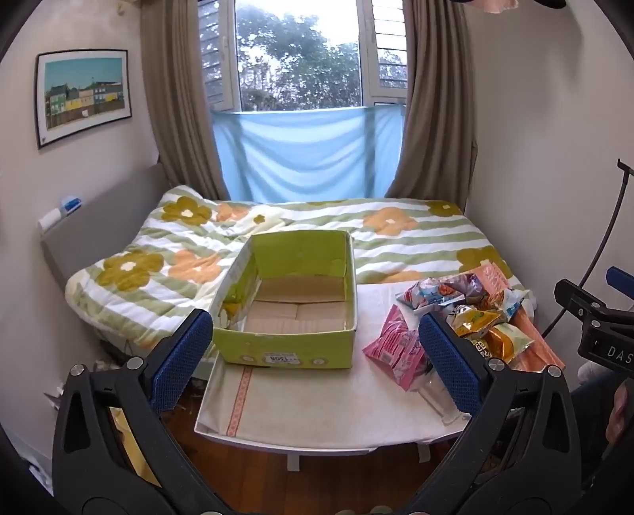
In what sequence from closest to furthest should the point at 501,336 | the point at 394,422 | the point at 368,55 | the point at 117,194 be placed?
the point at 394,422
the point at 501,336
the point at 117,194
the point at 368,55

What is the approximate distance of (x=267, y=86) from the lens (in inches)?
54.26

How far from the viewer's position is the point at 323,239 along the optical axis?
59.6cm

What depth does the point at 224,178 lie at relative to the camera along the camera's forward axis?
1657mm

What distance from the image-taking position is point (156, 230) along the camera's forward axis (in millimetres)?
1050

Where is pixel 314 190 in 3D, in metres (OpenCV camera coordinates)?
(-0.024, -0.370, 1.719)

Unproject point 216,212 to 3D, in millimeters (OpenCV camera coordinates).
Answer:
(-601, -182, 1360)

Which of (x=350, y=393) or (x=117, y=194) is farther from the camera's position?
(x=117, y=194)

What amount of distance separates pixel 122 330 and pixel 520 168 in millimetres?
1818

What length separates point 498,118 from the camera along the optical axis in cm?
91.3

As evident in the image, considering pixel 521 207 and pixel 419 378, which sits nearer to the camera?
pixel 419 378

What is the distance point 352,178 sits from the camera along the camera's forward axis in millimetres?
1670

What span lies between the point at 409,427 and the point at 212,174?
5.615ft

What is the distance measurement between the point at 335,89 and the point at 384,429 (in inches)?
67.12

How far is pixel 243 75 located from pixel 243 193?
871 millimetres

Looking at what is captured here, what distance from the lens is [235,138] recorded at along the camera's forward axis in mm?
1533

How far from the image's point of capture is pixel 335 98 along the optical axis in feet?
4.650

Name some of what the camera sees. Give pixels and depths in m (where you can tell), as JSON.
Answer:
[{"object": "pink packet", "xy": [396, 348], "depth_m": 0.359}, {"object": "curtained window", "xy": [300, 55]}, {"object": "small cloth-covered table", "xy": [300, 408], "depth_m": 0.338}, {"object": "empty green cardboard box", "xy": [289, 301], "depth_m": 0.559}]
